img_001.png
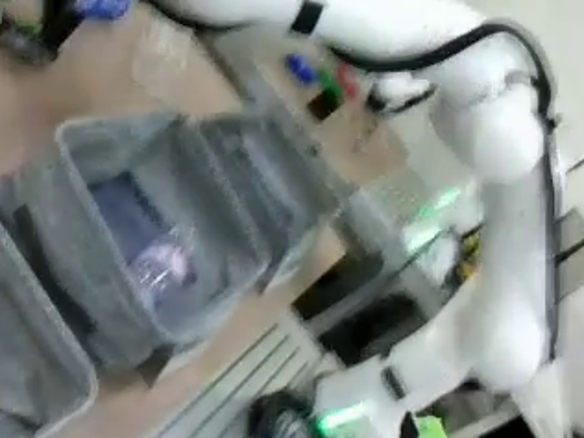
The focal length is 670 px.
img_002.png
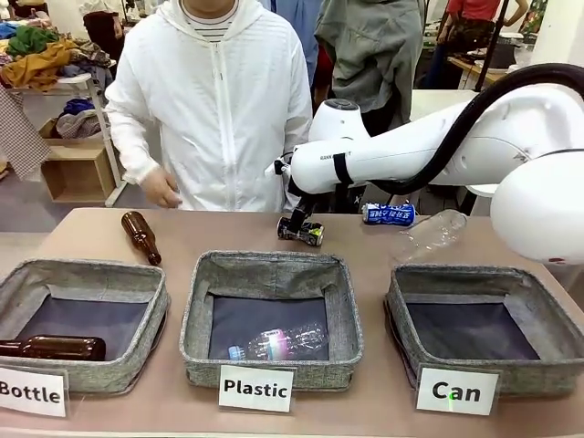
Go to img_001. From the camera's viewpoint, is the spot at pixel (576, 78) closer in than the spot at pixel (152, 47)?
no
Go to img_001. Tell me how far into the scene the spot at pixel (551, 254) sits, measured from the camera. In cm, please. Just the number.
86.4
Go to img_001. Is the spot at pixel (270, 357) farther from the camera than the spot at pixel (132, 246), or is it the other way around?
spot at pixel (270, 357)
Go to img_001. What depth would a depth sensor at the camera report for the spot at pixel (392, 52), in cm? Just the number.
71.0
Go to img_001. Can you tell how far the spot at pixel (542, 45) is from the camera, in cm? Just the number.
311.2
